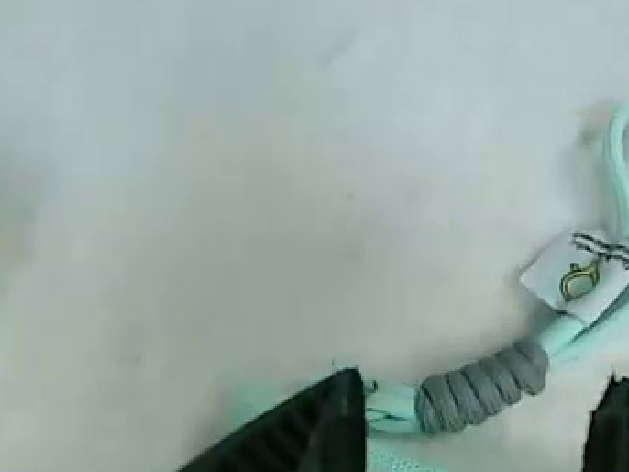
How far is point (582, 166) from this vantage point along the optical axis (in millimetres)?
262

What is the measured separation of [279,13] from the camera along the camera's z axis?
31.3cm

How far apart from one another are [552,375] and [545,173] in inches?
2.65

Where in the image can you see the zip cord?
[486, 388]

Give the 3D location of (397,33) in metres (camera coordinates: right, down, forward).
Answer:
(0.030, -0.072, 0.298)

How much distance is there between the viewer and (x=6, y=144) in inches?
12.53

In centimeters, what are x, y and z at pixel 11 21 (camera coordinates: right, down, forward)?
(-11.6, -8.3, 34.0)

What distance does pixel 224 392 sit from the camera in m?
0.262

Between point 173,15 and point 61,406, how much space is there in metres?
0.149

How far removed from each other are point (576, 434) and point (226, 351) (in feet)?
0.365

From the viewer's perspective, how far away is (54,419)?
272mm

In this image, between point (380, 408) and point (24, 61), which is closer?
point (380, 408)

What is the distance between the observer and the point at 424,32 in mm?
295

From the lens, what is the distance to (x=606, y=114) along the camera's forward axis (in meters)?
0.267

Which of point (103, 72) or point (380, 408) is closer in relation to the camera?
point (380, 408)

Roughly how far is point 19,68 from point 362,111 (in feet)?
0.443

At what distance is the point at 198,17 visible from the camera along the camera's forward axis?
321mm
